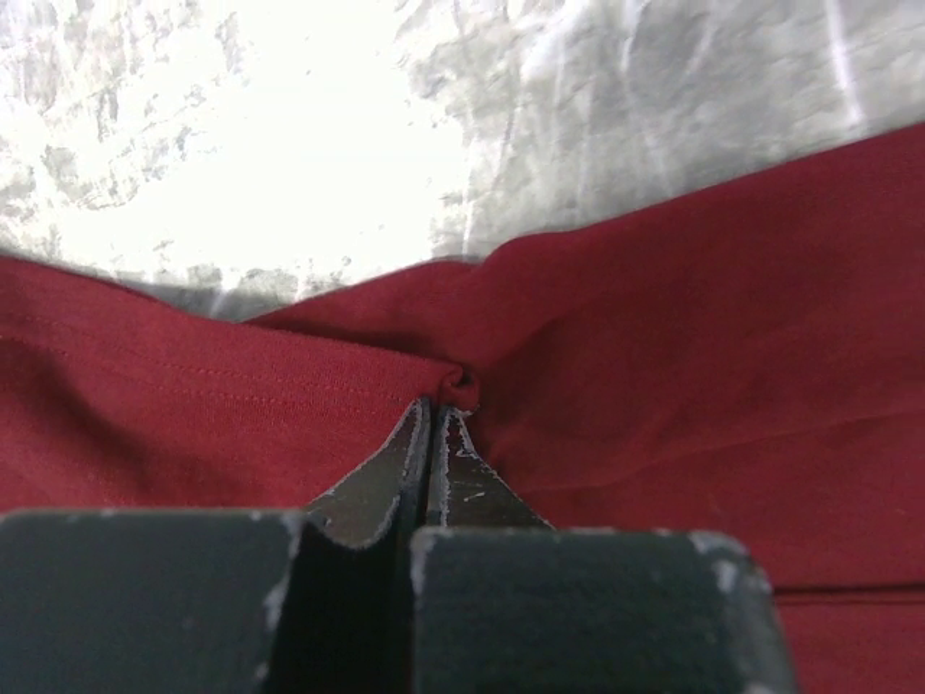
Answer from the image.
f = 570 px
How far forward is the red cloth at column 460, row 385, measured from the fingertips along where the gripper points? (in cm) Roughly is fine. 1 centimetre.
